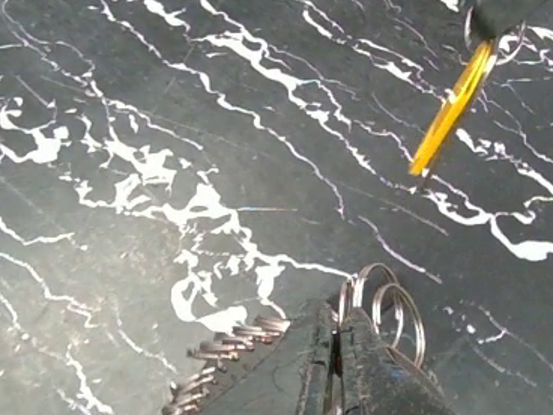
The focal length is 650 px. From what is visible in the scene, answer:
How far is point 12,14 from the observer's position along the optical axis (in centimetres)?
38.7

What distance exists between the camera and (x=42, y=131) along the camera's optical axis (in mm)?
342

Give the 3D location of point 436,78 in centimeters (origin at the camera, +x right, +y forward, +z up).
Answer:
(10.0, 40.1, 8.0)

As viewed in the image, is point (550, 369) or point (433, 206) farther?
point (433, 206)

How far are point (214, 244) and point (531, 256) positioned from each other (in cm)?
16.6

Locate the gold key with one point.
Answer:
(453, 112)

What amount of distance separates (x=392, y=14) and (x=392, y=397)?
382 mm

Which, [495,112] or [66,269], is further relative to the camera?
[495,112]

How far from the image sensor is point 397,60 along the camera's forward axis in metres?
0.41

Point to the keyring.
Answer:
[383,307]

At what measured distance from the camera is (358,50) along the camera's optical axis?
407 mm

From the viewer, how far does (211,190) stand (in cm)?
33.3

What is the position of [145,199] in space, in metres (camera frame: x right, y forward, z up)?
(-0.063, 0.326, 0.004)

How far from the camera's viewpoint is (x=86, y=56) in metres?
0.38

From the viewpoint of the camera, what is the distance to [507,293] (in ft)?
1.04

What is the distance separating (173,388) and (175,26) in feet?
0.73

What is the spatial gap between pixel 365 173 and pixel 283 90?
2.79 inches

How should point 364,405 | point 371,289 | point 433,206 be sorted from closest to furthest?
point 364,405 → point 371,289 → point 433,206

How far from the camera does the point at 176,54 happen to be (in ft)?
1.26
